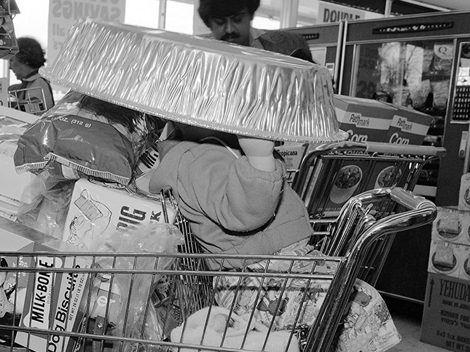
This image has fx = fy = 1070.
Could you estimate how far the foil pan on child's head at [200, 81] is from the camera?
148 cm
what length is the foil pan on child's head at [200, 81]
39 cm
